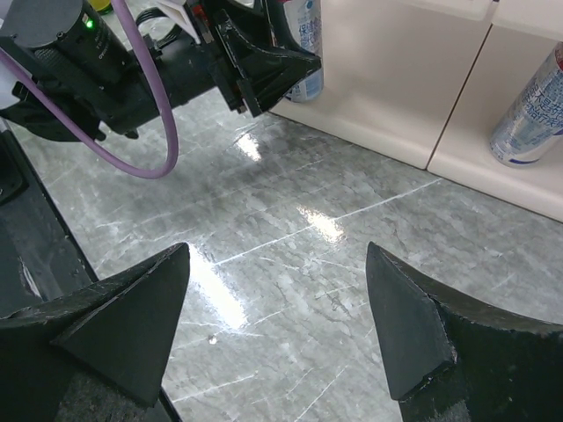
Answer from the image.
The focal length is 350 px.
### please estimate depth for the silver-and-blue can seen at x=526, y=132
approx. 11.7 in

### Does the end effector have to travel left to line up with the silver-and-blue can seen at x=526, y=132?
no

